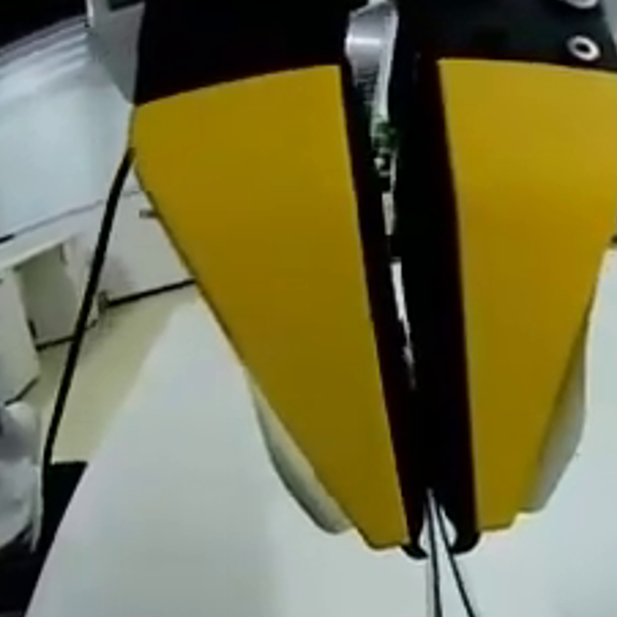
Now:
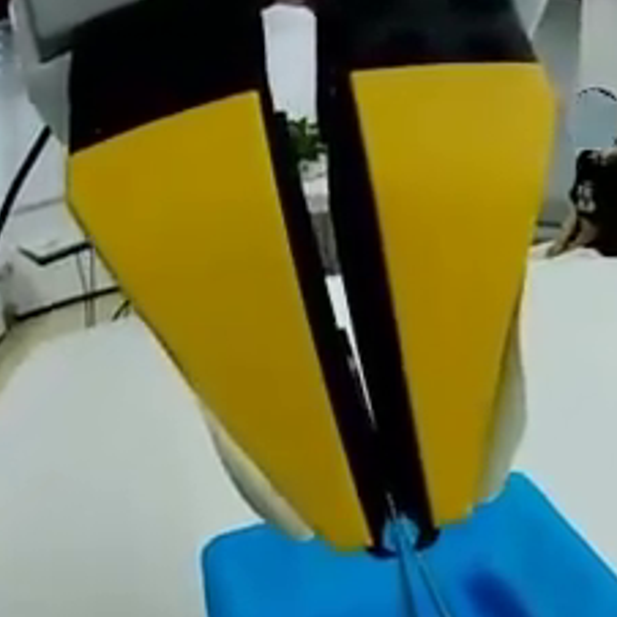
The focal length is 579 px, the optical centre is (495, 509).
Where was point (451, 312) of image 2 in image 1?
moved
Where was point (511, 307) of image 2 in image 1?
moved
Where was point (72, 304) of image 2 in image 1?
[164, 293]
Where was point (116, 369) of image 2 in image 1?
hidden
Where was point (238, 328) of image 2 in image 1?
moved
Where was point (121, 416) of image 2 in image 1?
hidden
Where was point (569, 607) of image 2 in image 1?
out of view
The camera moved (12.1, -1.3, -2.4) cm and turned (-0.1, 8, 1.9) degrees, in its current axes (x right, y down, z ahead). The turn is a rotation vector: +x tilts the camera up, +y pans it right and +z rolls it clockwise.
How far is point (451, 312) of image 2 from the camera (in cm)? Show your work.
Match in image 1: it moved, so can't triangulate
Depth by eye ≈ 5.2 cm
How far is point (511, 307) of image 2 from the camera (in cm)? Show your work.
Match in image 1: it moved, so can't triangulate
Depth by eye ≈ 5.4 cm
